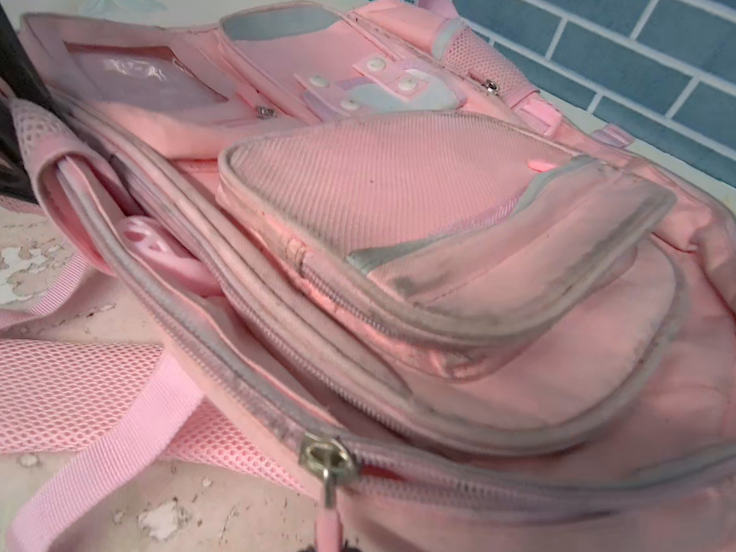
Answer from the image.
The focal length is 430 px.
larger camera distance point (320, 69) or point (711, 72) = point (711, 72)
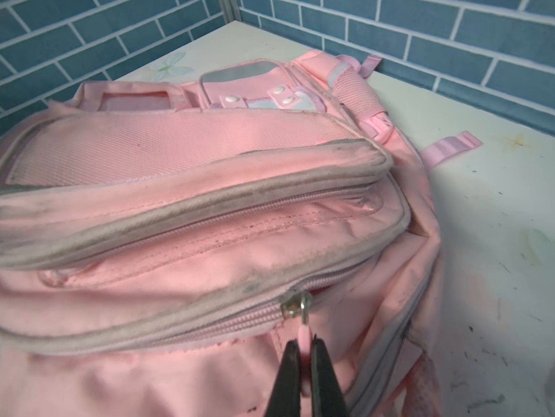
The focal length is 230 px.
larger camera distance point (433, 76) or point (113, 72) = point (113, 72)
